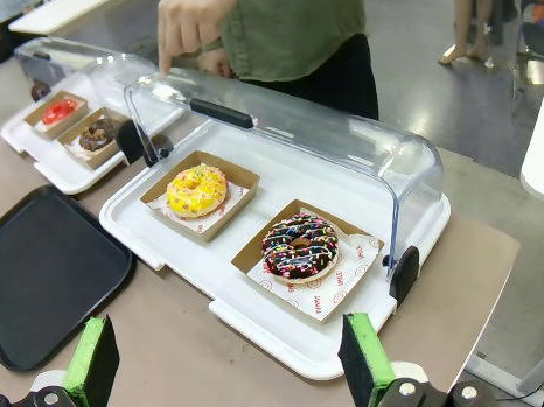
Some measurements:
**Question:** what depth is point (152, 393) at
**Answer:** Around 0.444 m.

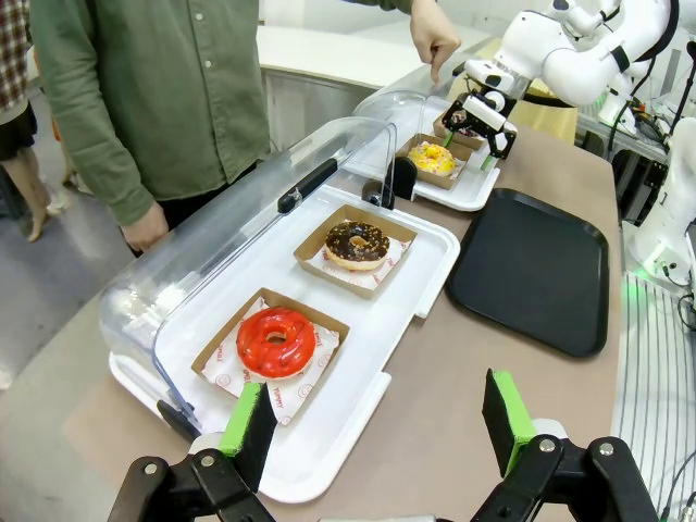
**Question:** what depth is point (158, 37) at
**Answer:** Around 0.474 m.

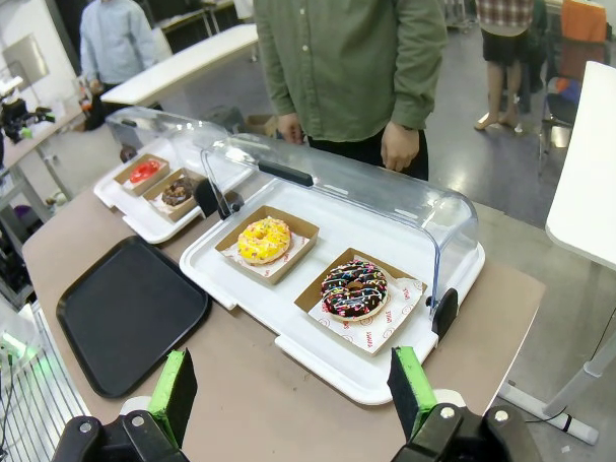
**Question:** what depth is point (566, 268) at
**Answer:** Around 1.308 m.

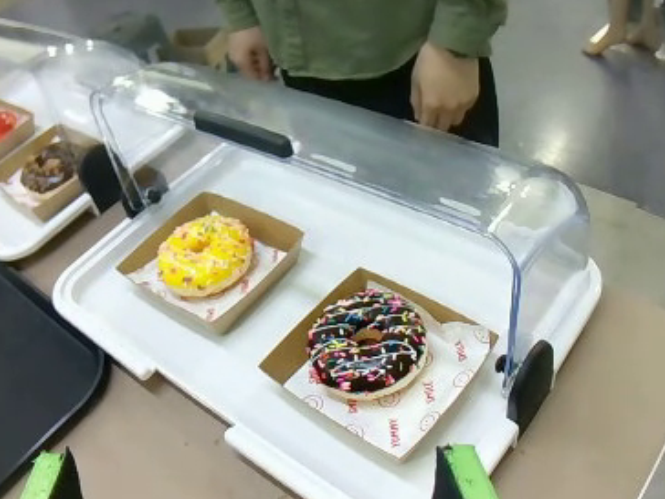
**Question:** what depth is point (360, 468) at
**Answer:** Around 0.467 m.

